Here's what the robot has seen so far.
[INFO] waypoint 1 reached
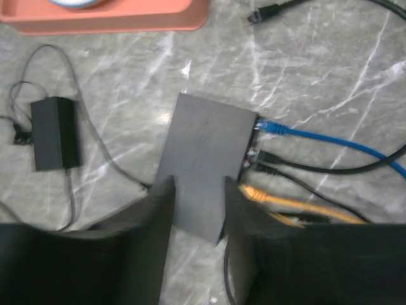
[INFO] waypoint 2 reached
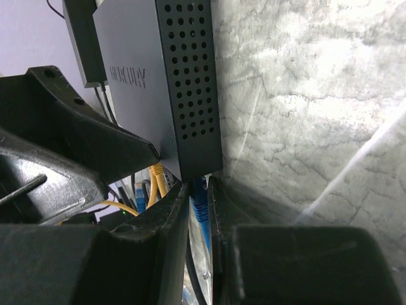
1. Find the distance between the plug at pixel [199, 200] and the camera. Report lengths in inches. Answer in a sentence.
In this image, the depth of the plug at pixel [199, 200] is roughly 5.6 inches.
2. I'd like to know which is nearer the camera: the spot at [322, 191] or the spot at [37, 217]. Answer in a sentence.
From the camera's viewpoint, the closer of the spot at [322, 191] and the spot at [37, 217] is the spot at [322, 191].
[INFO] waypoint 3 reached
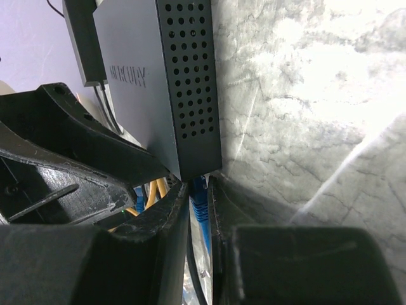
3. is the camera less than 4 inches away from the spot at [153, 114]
No.
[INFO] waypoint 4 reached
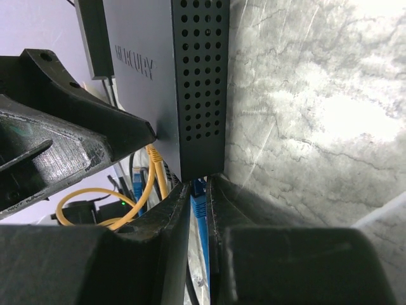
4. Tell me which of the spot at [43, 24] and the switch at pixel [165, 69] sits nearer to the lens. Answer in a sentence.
Comparing how far the spot at [43, 24] and the switch at pixel [165, 69] are from the camera, the nearer is the switch at pixel [165, 69].
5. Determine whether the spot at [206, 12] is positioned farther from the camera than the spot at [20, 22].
No.
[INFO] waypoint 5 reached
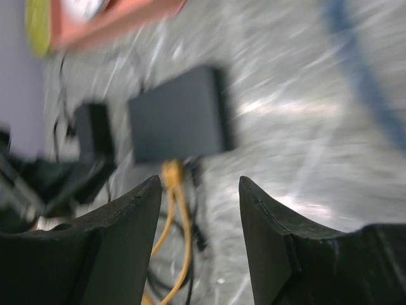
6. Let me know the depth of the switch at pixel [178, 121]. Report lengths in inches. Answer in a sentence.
From where the picture was taken, the switch at pixel [178, 121] is about 11.7 inches away.
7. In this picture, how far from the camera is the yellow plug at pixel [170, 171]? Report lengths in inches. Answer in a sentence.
The picture puts the yellow plug at pixel [170, 171] at a depth of 12.8 inches.
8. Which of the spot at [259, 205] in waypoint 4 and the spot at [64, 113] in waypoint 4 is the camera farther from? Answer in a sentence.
For the spot at [259, 205] in waypoint 4 versus the spot at [64, 113] in waypoint 4, the deeper object is the spot at [64, 113] in waypoint 4.
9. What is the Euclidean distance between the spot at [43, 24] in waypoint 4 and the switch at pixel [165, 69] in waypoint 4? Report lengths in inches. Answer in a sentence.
Between the spot at [43, 24] in waypoint 4 and the switch at pixel [165, 69] in waypoint 4, the distance is 25.2 inches.
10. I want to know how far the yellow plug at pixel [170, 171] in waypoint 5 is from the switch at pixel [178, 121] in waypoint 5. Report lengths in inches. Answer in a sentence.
The switch at pixel [178, 121] in waypoint 5 lies at a distance from the yellow plug at pixel [170, 171] in waypoint 5 of about 2.8 inches.
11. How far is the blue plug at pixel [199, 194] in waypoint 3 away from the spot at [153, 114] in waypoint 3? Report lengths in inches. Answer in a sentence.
Between the blue plug at pixel [199, 194] in waypoint 3 and the spot at [153, 114] in waypoint 3, the distance is 2.1 inches.
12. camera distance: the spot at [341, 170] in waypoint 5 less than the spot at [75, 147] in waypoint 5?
Yes.
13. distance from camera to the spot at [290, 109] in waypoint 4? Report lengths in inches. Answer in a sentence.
The distance between the lens and the spot at [290, 109] in waypoint 4 is 3.3 inches.
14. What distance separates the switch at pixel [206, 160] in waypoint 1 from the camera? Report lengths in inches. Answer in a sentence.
The switch at pixel [206, 160] in waypoint 1 lies at roughly 11.4 inches from the camera.
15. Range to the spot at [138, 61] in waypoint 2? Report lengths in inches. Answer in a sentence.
The spot at [138, 61] in waypoint 2 lies at roughly 5.3 inches from the camera.
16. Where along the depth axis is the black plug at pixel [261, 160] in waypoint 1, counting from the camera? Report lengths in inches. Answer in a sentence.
The black plug at pixel [261, 160] in waypoint 1 has a depth from the camera of 10.9 inches.
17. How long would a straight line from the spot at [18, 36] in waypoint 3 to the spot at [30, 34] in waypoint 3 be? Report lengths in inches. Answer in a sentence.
Taking depth into account, the spot at [18, 36] in waypoint 3 and the spot at [30, 34] in waypoint 3 are 1.0 inches apart.
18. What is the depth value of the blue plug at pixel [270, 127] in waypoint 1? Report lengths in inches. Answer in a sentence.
The camera sees the blue plug at pixel [270, 127] in waypoint 1 at a depth of 10.8 inches.
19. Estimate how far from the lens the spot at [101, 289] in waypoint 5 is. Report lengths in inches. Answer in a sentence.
The distance between the lens and the spot at [101, 289] in waypoint 5 is 2.8 inches.
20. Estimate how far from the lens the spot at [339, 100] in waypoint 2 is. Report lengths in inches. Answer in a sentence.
The spot at [339, 100] in waypoint 2 appears at a camera distance of 2.7 inches.
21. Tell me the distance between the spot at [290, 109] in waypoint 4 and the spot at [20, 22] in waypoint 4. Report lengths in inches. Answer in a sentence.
As the crow flies, the spot at [290, 109] in waypoint 4 to the spot at [20, 22] in waypoint 4 is 27.5 inches.
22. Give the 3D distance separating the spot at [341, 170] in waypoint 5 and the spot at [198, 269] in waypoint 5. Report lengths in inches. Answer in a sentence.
Going straight from the spot at [341, 170] in waypoint 5 to the spot at [198, 269] in waypoint 5 covers 8.7 inches.
